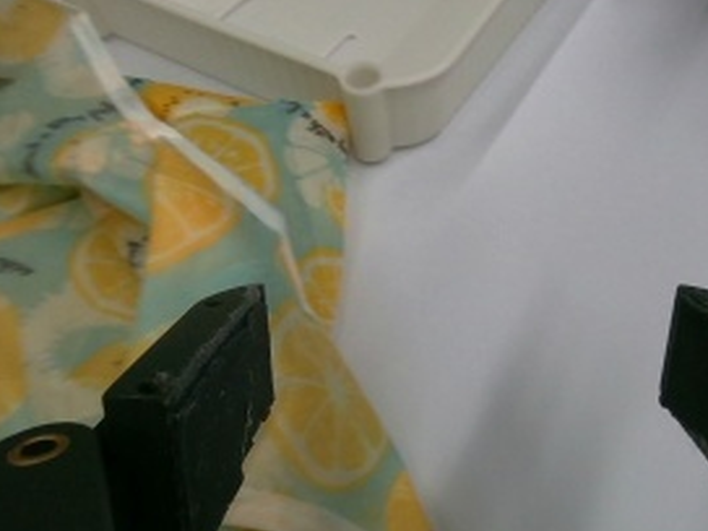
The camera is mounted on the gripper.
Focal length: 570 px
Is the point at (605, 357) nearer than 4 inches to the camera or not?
no
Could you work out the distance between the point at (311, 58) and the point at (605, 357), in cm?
14.5 centimeters
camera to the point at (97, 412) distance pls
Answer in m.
0.129 meters
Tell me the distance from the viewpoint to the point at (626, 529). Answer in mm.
143 millimeters
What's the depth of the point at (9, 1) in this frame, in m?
0.201 meters
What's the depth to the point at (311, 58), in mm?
207 millimeters
